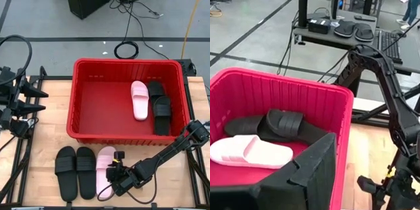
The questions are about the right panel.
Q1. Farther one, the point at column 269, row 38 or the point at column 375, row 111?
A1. The farther one is the point at column 269, row 38.

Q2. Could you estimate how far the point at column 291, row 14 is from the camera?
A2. It's 4.25 m away.

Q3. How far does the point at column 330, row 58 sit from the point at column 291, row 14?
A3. They're about 1.71 m apart.

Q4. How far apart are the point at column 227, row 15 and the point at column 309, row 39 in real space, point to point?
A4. That's roughly 3.17 m.

